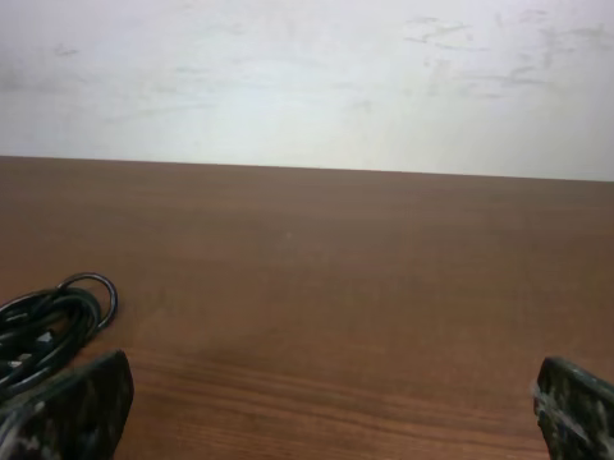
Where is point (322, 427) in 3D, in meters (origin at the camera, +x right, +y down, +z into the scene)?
(0.010, 0.125, 0.263)

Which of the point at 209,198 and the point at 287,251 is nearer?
the point at 287,251

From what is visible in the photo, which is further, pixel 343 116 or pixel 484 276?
pixel 343 116

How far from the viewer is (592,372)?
278 millimetres

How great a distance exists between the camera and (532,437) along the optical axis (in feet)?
0.795

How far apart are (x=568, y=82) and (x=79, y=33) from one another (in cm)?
67.7

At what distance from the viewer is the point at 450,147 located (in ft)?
1.878

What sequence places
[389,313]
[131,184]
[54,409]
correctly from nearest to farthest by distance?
1. [54,409]
2. [389,313]
3. [131,184]

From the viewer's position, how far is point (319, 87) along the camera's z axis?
57.8 centimetres

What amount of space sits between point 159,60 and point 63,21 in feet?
0.488

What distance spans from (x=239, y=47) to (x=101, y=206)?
0.284 metres

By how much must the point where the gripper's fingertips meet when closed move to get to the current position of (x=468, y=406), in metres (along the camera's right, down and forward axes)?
(0.100, 0.082, 0.171)

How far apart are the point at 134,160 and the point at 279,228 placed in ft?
1.173

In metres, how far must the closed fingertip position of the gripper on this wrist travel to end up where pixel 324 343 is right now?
0.237

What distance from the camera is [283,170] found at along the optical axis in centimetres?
63.4

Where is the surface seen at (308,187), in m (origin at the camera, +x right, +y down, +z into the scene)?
(0.004, -0.059, 0.578)

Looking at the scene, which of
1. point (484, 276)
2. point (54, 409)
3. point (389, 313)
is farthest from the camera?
point (484, 276)

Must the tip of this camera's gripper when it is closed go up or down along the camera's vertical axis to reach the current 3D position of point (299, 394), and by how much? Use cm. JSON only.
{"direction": "down", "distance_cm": 7.9}

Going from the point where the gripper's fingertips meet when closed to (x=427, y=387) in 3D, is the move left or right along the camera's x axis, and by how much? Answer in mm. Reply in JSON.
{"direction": "right", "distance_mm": 77}

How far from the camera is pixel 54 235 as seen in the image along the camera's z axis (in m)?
0.508

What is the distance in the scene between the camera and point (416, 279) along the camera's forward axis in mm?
385

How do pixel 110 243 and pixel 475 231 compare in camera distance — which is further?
pixel 110 243

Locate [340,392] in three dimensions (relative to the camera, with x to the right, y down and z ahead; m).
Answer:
(0.024, 0.112, 0.284)

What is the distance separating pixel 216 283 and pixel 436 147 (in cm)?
36.1

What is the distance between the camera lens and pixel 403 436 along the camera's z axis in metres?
0.253

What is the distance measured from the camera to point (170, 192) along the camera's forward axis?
59.5 centimetres

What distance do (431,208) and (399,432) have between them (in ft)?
1.006
